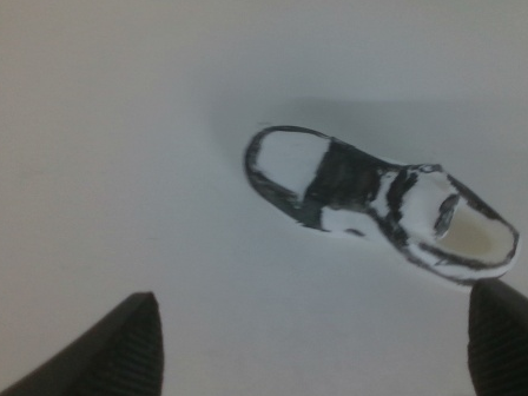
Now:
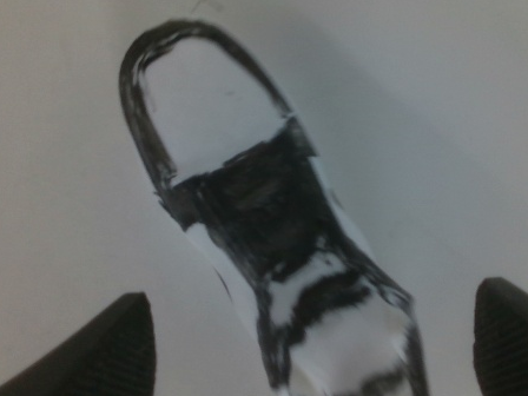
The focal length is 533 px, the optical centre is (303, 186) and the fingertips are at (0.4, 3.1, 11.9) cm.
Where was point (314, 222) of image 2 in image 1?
[371, 166]
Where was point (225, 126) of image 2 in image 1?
[303, 159]
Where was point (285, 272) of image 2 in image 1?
[374, 195]
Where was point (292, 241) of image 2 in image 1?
[368, 181]
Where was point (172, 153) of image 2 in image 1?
[290, 188]
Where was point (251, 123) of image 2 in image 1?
[315, 149]
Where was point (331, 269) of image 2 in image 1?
[392, 177]
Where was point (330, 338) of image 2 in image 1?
[412, 205]
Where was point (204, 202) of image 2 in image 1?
[318, 195]
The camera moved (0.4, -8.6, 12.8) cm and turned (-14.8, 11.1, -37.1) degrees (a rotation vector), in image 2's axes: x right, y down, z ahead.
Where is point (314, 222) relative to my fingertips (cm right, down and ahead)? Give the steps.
In image 1: (371, 166)
Lens distortion: small
Corrected for the turn = (371, 166) rotated by (14.8, -11.1, 37.1) degrees = (317, 48)
Parallax in y = 48 − 222 = -174 px
Pixels from centre = 48 − 186 = -138 px
Depth = (focal length × move down − pixels from centre × move ahead) ÷ parallax = (533 × (-8.6) − (-138) × 12.8) ÷ (-174) = (-4583.8 − (-1766.4)) ÷ (-174) = -2817.4 ÷ (-174) = 16.2 cm
Right of the camera = (x − centre x) × depth ÷ focal length = (314 − 303) × 16.2 ÷ 533 = 0.3 cm
Down from the camera = (y − centre y) × depth ÷ focal length = (222 − 186) × 16.2 ÷ 533 = 1.1 cm
From the fingertips = (right, down, depth) − fingertips = (0.3, 1.1, 16.2) − (0.4, 3.1, 11.9) = (-0.1, -2.0, 4.3) cm
Would closing now pinch that exact spot? no
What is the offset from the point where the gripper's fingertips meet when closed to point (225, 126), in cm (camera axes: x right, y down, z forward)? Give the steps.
In image 1: (303, 159)
Lens distortion: small
Corrected for the turn = (303, 159) rotated by (14.8, -11.1, 37.1) degrees = (266, -4)
Parallax in y = -4 − 126 = -130 px
Pixels from centre = -4 − 186 = -190 px
Depth = (focal length × move down − pixels from centre × move ahead) ÷ parallax = (533 × (-8.6) − (-190) × 12.8) ÷ (-130) = (-4583.8 − (-2432)) ÷ (-130) = -2151.8 ÷ (-130) = 16.6 cm
Right of the camera = (x − centre x) × depth ÷ focal length = (225 − 303) × 16.6 ÷ 533 = -2.4 cm
Down from the camera = (y − centre y) × depth ÷ focal length = (126 − 186) × 16.6 ÷ 533 = -1.9 cm
From the fingertips = (right, down, depth) − fingertips = (-2.4, -1.9, 16.6) − (0.4, 3.1, 11.9) = (-2.8, -5.0, 4.7) cm
Would closing now pinch that exact spot? no
